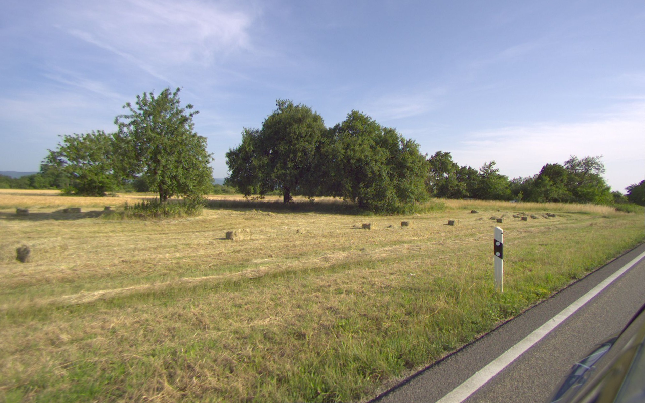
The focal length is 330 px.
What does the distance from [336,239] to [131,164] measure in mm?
11801

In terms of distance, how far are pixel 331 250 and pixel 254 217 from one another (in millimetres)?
12636

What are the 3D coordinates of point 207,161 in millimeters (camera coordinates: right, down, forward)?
(-6498, -2039, 19620)

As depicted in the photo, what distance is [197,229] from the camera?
1527 cm

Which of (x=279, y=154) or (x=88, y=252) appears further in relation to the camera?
(x=279, y=154)

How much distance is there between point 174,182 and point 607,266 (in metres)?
19.8

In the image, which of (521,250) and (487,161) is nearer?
(521,250)

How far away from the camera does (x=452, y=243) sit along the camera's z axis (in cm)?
1388

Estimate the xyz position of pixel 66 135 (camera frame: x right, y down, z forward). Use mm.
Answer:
(-39945, -9501, 52964)

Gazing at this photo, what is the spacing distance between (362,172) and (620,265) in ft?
81.0

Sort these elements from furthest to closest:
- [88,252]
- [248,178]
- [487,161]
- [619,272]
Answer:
[487,161], [248,178], [88,252], [619,272]

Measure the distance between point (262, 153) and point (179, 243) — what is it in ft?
99.3

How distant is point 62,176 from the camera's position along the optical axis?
173ft

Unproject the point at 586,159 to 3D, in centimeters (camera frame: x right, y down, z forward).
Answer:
(5627, -774, 6994)

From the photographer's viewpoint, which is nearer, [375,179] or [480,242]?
[480,242]

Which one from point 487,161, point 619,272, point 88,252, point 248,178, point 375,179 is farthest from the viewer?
point 487,161

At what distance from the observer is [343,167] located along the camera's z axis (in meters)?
36.7

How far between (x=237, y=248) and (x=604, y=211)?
163 feet

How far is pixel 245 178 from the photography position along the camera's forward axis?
3634 cm

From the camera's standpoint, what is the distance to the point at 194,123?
21.3m

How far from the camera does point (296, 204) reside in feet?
127

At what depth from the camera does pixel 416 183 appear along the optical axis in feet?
108

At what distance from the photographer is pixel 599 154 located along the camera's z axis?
6844 cm
